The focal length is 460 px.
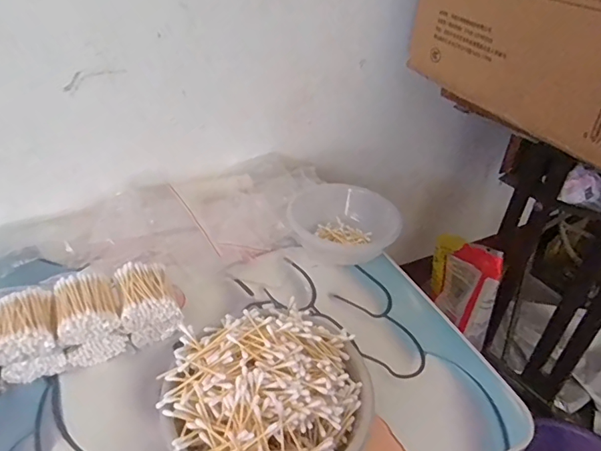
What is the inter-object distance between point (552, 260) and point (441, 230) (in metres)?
0.41

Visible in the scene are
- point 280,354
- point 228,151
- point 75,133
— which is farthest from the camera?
point 228,151

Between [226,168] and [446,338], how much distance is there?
0.47 meters

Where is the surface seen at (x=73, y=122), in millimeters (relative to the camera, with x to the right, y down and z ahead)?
(-321, -146, 669)

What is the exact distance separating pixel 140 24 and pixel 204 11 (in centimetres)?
9.2

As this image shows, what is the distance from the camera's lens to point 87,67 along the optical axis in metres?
0.64

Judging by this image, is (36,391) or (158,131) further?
(158,131)

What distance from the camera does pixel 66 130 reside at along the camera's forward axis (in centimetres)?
67.2

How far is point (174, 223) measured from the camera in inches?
27.40

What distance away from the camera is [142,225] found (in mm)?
691

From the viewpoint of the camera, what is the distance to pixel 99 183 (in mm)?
725

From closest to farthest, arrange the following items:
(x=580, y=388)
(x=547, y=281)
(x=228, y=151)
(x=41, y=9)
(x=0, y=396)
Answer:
(x=0, y=396), (x=41, y=9), (x=228, y=151), (x=580, y=388), (x=547, y=281)

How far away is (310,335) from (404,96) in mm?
709

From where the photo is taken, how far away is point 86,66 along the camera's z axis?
64.0 cm

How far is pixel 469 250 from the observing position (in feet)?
3.17

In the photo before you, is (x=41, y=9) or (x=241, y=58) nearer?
(x=41, y=9)

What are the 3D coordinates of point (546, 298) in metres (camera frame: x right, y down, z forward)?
(0.716, 0.211, 1.291)

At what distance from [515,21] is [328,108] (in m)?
0.37

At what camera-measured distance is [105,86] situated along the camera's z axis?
66.4 cm

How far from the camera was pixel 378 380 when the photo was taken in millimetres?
529

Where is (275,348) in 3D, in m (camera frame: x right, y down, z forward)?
(-0.022, 0.113, 0.423)

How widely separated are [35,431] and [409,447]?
0.37 m

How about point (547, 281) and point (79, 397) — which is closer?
point (79, 397)
